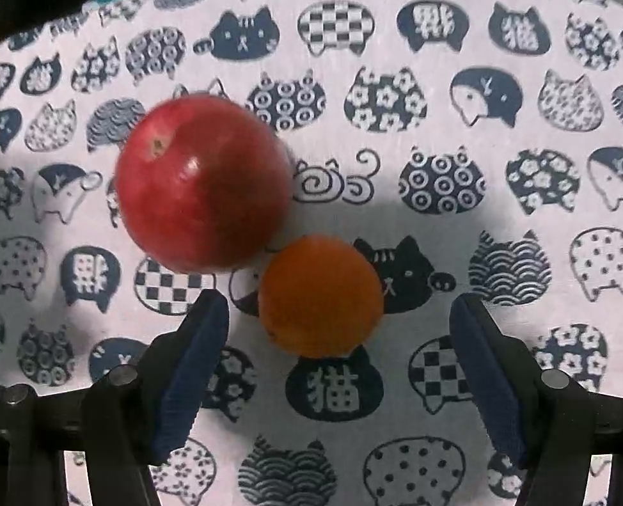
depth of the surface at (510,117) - 6.8 in
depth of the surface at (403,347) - 6.2 in
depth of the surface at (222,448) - 6.1 in
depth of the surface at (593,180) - 6.3 in
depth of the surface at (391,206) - 6.9 in
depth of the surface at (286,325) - 5.2 in
